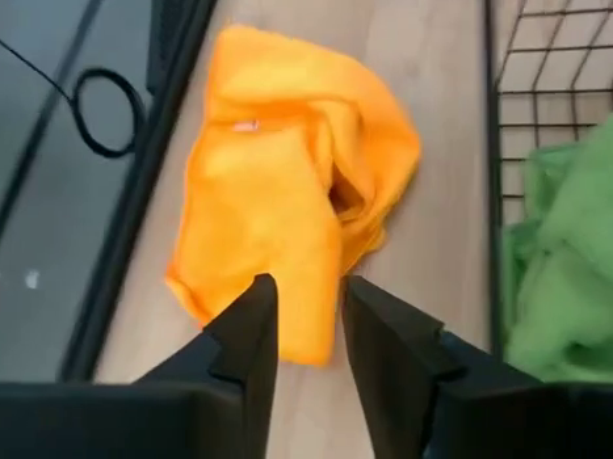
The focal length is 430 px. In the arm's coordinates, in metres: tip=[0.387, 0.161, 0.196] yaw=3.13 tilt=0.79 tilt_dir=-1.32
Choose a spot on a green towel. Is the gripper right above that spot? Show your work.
Green towel: pixel (596, 253)
Going straight down, the gripper lands at: (365, 369)
Offset right in the picture ~ 0.110 m
Offset up in the picture ~ 0.037 m
Picture right, in the arm's axes = (cos(yaw), sin(yaw)) = (cos(3.13), sin(3.13)) = (-1.000, 0.012)
Picture up, in the arm's axes = (-sin(yaw), cos(yaw)) = (-0.012, -1.000)
Move = offset right * picture right + offset up * picture up = 0.110 * (-1.000, 0.012) + 0.037 * (-0.012, -1.000) = (-0.110, -0.036) m
Goal = tip + move = (0.387, 0.161) + (-0.110, -0.036) = (0.277, 0.125) m
Length of the move = sqrt((-0.110)**2 + (-0.036)**2) = 0.116 m
Lined up (within 0.02 m)? 0.116 >= 0.02, so no
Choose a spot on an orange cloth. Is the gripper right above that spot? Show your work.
Orange cloth: pixel (302, 164)
Going straight down, the gripper lands at: (365, 369)
Offset right in the picture ~ -0.026 m
Offset up in the picture ~ 0.125 m
Picture right, in the arm's axes = (cos(yaw), sin(yaw)) = (cos(3.13), sin(3.13)) = (-1.000, 0.012)
Picture up, in the arm's axes = (-sin(yaw), cos(yaw)) = (-0.012, -1.000)
Move = offset right * picture right + offset up * picture up = -0.026 * (-1.000, 0.012) + 0.125 * (-0.012, -1.000) = (0.024, -0.125) m
Goal = tip + move = (0.387, 0.161) + (0.024, -0.125) = (0.411, 0.036) m
Length of the move = sqrt(0.024**2 + (-0.125)**2) = 0.127 m
Lined up (within 0.02 m)? 0.127 >= 0.02, so no
